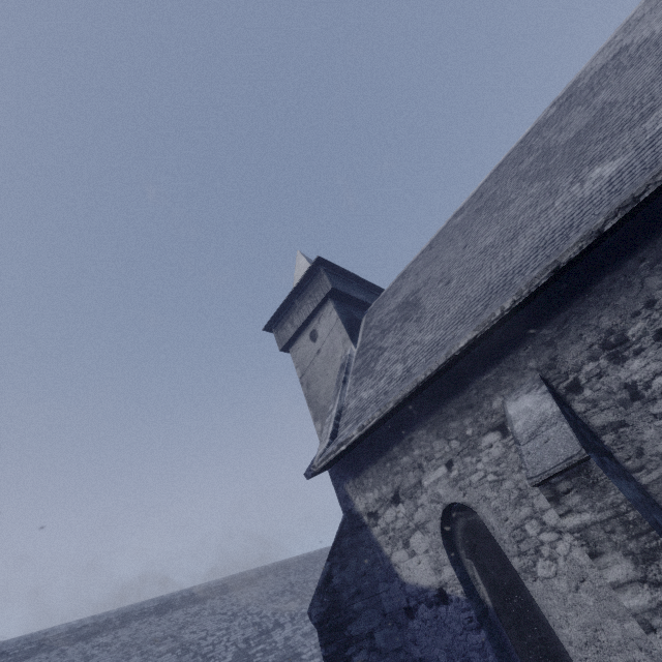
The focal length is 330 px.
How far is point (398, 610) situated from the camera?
5707 mm

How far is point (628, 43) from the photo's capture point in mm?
7734

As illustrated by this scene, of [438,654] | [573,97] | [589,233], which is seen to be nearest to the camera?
[589,233]

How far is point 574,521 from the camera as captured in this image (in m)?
3.36

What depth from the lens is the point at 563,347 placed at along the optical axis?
15.6 feet

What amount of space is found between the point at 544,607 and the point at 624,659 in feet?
2.58

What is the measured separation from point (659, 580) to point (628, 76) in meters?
8.94

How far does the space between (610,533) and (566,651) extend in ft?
8.37

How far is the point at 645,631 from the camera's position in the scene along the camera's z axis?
2.84 m

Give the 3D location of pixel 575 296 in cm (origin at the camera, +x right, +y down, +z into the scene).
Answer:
(353, -50, 478)

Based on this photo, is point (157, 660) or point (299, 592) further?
point (299, 592)

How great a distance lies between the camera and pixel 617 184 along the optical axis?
487cm

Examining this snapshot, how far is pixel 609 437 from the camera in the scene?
4.18m

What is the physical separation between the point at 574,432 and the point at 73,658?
73.4 ft

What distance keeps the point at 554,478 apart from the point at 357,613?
441 centimetres

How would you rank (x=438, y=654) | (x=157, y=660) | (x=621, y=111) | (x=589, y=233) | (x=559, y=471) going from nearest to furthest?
(x=559, y=471)
(x=589, y=233)
(x=438, y=654)
(x=621, y=111)
(x=157, y=660)

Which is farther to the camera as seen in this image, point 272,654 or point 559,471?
point 272,654

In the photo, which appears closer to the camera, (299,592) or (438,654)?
(438,654)

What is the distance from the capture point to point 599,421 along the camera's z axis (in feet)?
14.1

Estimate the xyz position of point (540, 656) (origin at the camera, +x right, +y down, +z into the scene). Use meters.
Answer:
(2.83, 4.40, 4.47)

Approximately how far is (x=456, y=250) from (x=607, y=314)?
16.3ft

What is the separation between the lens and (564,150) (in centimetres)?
718

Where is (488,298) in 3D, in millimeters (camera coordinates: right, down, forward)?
(2839, -586, 5957)
